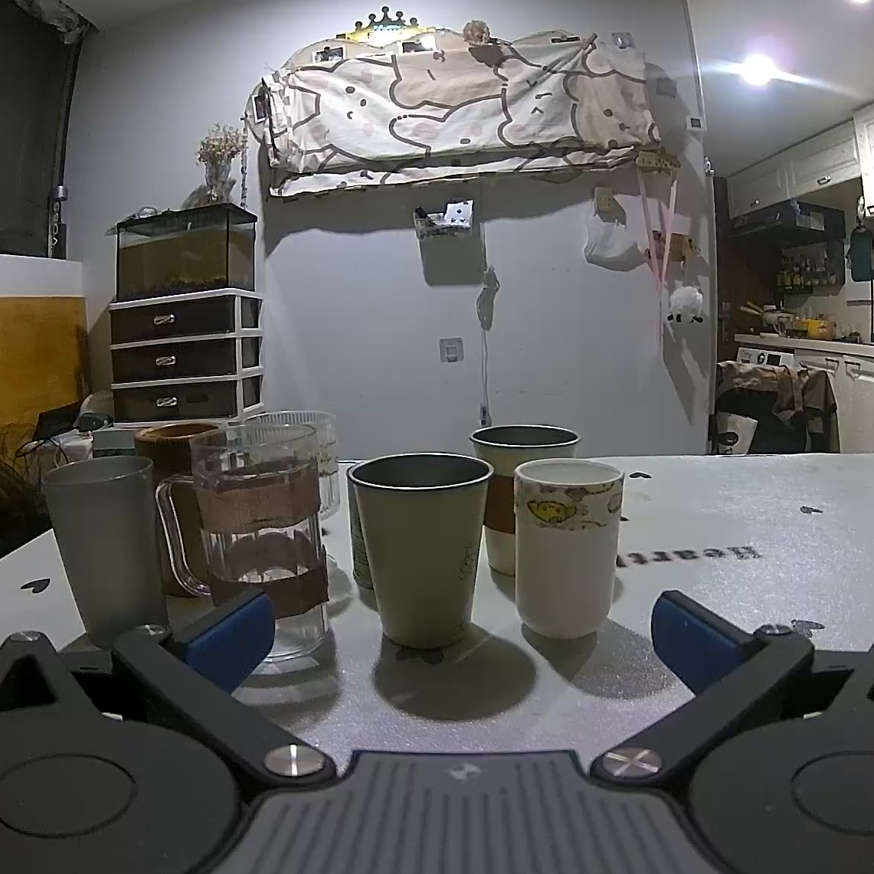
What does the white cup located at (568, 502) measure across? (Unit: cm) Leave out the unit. 5.8
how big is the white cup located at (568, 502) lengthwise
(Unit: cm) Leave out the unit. 10.8
